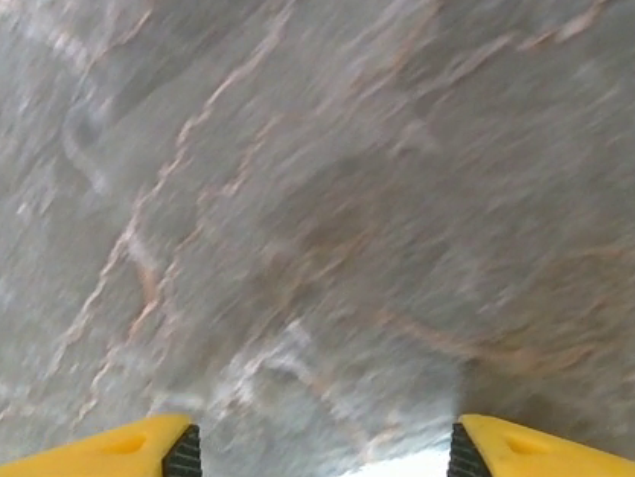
### How far is the spot at pixel (149, 267) from me, looking through this camera? (Unit: inches)
Roughly 4.1 in

### Calculate the distance from the spot at pixel (213, 60) to the spot at pixel (51, 116). (Unit: inches)
Roughly 1.3 in

### How far is the spot at pixel (303, 247) from where the picture was taken? (Unit: inches)
Roughly 3.7 in

